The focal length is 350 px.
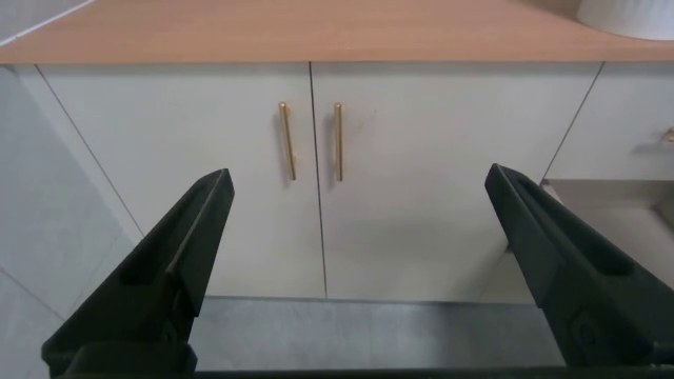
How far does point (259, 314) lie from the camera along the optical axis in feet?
3.540

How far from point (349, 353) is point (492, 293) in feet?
1.445

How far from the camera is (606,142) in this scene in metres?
0.572

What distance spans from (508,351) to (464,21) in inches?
34.87

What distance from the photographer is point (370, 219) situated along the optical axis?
72.8cm

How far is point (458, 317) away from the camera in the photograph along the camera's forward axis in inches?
41.18

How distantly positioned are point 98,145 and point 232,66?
0.313m

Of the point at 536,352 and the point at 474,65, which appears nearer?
the point at 474,65

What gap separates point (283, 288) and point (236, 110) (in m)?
0.570

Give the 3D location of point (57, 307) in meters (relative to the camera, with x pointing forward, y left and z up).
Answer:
(0.607, 0.503, -0.205)

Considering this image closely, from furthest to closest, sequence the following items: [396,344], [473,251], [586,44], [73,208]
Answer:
[396,344] → [473,251] → [73,208] → [586,44]

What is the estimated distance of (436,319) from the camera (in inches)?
41.23

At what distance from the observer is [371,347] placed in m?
0.996

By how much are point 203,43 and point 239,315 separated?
2.783 ft

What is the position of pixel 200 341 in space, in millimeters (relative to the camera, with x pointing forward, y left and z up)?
(1015, 406, -440)

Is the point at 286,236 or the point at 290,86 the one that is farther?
the point at 286,236

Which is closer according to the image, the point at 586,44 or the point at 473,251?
the point at 586,44

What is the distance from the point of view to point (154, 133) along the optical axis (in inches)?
22.85

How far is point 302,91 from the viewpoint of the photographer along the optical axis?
514mm

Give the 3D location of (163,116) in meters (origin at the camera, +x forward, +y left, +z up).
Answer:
(0.556, 0.282, 0.129)

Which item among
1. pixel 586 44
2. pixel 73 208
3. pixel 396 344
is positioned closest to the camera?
pixel 586 44

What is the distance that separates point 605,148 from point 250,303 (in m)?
1.011

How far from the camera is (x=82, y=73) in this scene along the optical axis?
50.6 cm
